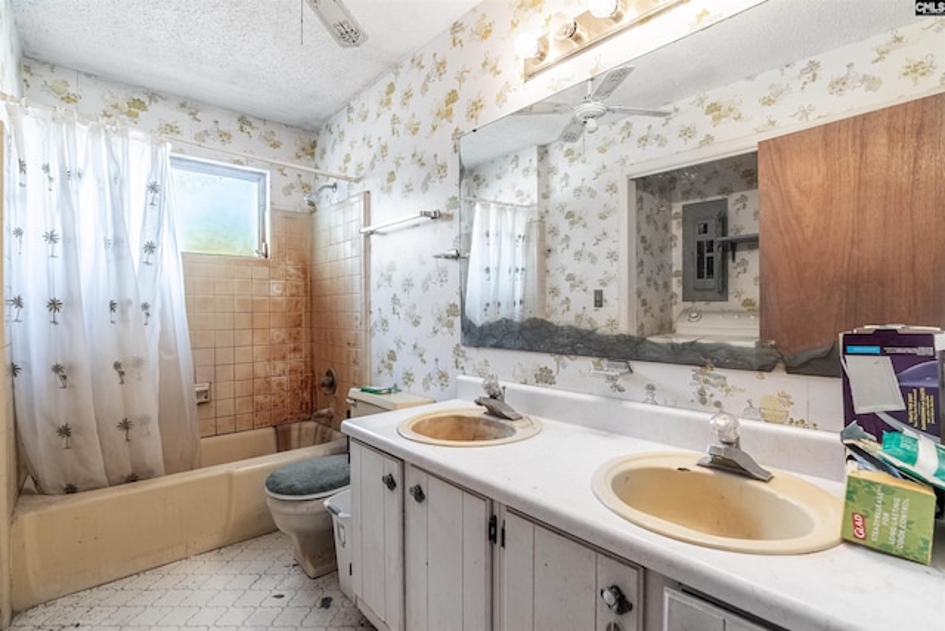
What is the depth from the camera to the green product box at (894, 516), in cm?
64.3
